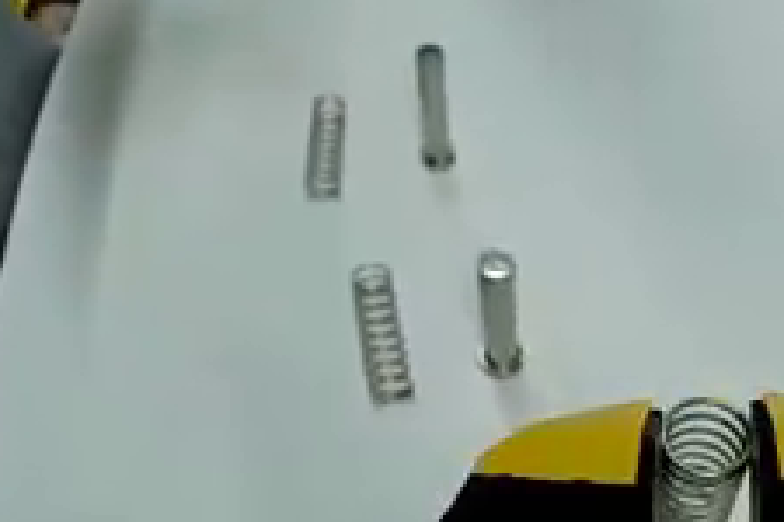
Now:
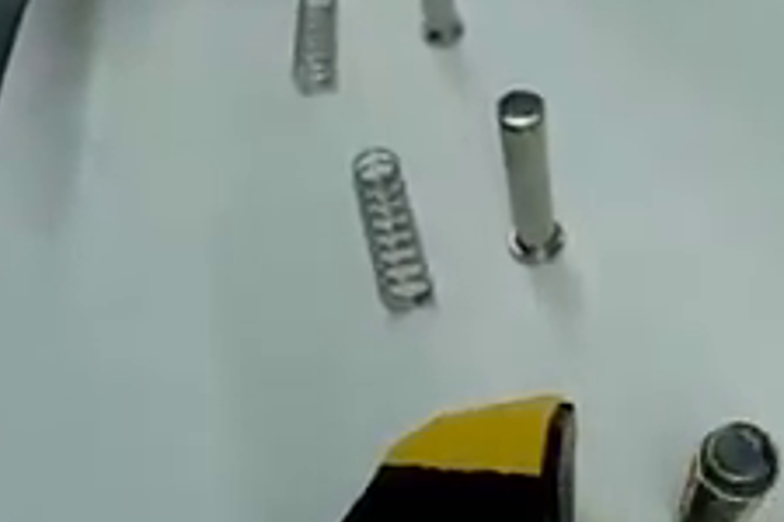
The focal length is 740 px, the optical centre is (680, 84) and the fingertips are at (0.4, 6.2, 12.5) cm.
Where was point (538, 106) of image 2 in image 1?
[510, 265]
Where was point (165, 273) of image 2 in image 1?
[182, 349]
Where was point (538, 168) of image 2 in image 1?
[507, 311]
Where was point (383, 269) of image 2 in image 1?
[373, 367]
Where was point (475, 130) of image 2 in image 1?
[459, 253]
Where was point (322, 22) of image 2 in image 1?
[331, 134]
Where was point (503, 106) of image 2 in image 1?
[482, 260]
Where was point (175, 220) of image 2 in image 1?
[193, 304]
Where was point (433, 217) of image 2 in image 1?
[416, 329]
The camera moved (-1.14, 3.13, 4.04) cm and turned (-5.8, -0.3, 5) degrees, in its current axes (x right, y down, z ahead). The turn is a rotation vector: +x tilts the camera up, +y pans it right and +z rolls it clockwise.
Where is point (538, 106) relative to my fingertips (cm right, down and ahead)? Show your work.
Same point in image 1: (510, 265)
Lens distortion: too large to triangulate
Depth by eye ≈ 17.7 cm
Right of the camera = (x − centre x) × depth ÷ focal length = (538 − 680) × 17.7 ÷ 740 = -3.4 cm
Down from the camera = (y − centre y) × depth ÷ focal length = (106 − 84) × 17.7 ÷ 740 = 0.5 cm
From the fingertips = (right, down, depth) − fingertips = (-3.4, 0.5, 17.7) − (0.4, 6.2, 12.5) = (-3.8, -5.7, 5.2) cm
Between the fingers? no
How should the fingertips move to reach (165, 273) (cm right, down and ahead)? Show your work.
Same point in image 1: (182, 349)
Lens distortion: too large to triangulate
Depth by eye ≈ 18.7 cm
Right of the camera ≈ -16.3 cm
Down from the camera ≈ 6.0 cm
From the fingertips = (right, down, depth) − fingertips = (-16.3, 6.0, 18.7) − (0.4, 6.2, 12.5) = (-16.7, -0.2, 6.2) cm
Between the fingers? no
